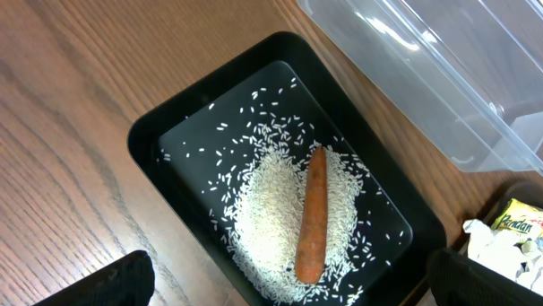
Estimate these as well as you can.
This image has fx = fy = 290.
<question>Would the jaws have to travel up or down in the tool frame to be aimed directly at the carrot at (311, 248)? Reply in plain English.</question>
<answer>To aim directly at the carrot at (311, 248), the end effector must shift, in its own frame, down.</answer>
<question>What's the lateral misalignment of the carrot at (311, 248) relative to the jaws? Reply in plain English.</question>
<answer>The off-center distance of the carrot from the gripper centerline is 2 cm right.</answer>
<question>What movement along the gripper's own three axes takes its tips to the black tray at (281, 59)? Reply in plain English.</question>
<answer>Expressed in the hand's own frame, the displacement to the black tray is 1 cm left, 3 cm up and 25 cm forward.</answer>
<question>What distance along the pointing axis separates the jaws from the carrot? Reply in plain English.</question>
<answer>Counting only the direction the gripper points, the carrot is ahead of the jaw tips by 13 cm.</answer>
